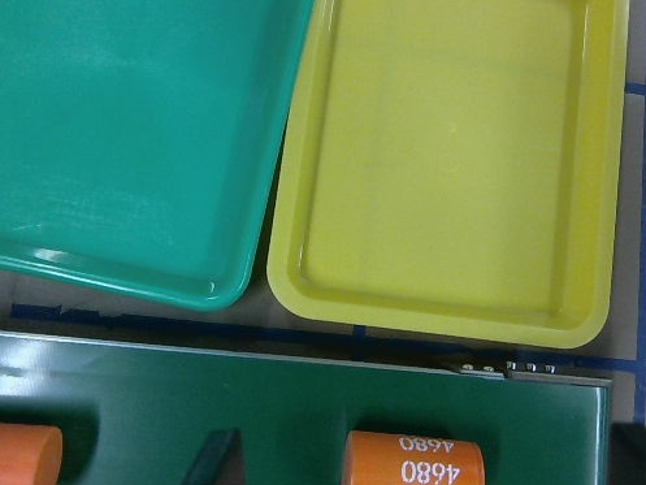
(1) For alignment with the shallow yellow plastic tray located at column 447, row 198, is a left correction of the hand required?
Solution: nope
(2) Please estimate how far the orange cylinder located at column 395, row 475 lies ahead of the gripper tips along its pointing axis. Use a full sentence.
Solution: Looking down the gripper's axis, the fingertips are behind the orange cylinder located at column 395, row 475 by 18.3 cm.
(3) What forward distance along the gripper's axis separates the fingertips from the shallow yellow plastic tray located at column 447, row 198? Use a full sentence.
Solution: Depth-wise, along the approach, the shallow yellow plastic tray located at column 447, row 198 lies in front of the fingers by 32.8 cm.
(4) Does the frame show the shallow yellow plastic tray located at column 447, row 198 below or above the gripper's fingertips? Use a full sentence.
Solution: The shallow yellow plastic tray located at column 447, row 198 appears above the gripper's fingertips in the frame.
